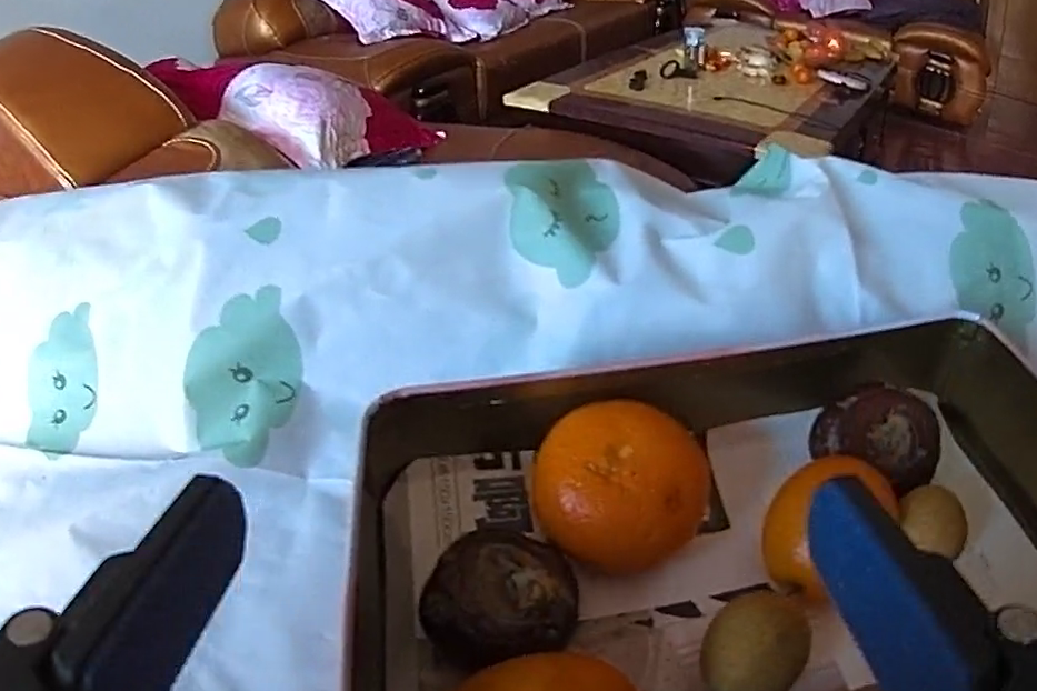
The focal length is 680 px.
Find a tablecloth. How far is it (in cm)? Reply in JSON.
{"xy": [121, 329], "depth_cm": 23.0}
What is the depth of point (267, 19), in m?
2.16
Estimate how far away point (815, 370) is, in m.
0.20
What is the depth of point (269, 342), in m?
0.22
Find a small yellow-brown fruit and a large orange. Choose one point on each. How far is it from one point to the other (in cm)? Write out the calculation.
Small yellow-brown fruit: pixel (934, 516), depth ≈ 15.3 cm
Large orange: pixel (621, 482), depth ≈ 16.3 cm
Offset across the image ≈ 8.8 cm
Depth offset = 16.3 − 15.3 = 1.0 cm
Straight-line distance = √(offset across the image² + depth offset²) = √(8.8² + 1.0²) = 8.9 cm
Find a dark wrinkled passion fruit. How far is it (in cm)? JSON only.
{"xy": [498, 597], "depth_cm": 14.7}
